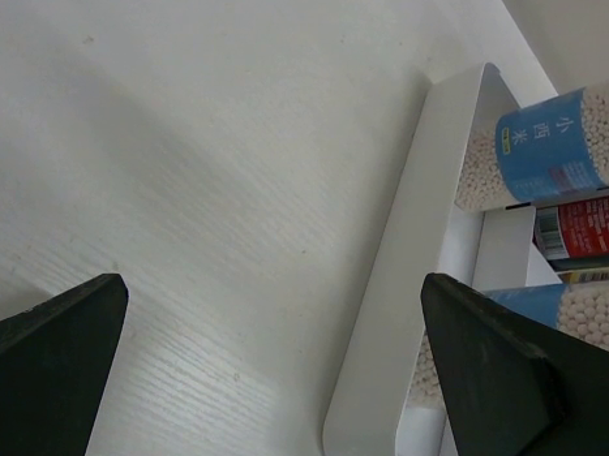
[INFO] pixel (102, 228) depth: 0.180 m
[INFO] pixel (226, 396) observed depth: 0.202 m
[INFO] pixel (176, 314) depth: 0.193 m
[INFO] which nearer pixel (416, 392) or pixel (44, 274): pixel (44, 274)
